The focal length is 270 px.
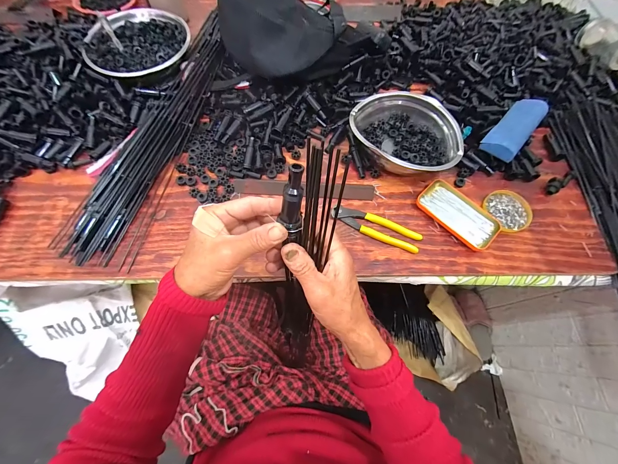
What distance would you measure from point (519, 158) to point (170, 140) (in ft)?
2.35

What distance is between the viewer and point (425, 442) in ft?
0.88

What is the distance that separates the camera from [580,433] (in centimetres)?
78.7

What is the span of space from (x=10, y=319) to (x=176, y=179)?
658 millimetres

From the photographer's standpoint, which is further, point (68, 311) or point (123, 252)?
point (68, 311)

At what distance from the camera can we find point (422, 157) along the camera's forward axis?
21.65 inches

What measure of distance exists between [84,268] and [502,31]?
1030 mm

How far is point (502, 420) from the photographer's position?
105.4 centimetres

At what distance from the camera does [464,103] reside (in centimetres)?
60.7

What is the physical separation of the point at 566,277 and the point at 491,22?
0.64m

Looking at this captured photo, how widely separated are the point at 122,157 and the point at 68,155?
0.13m

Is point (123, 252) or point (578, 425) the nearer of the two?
point (123, 252)

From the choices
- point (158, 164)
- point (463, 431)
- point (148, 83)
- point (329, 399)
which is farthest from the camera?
point (463, 431)

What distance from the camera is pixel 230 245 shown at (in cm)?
24.6

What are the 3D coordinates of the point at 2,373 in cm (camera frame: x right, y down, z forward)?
(-131.6, 60.8, 115.3)

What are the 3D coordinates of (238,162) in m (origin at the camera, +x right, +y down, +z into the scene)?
(-0.139, -0.138, 0.534)

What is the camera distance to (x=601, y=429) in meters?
0.73

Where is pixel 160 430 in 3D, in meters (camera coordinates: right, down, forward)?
(-0.171, 0.228, 0.310)

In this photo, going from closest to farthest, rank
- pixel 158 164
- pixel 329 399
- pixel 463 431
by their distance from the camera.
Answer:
pixel 329 399
pixel 158 164
pixel 463 431

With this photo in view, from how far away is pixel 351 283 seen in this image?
0.27 meters

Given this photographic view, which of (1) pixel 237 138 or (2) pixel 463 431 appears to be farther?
(2) pixel 463 431

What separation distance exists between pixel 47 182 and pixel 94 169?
0.09 metres

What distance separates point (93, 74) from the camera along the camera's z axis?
583 millimetres
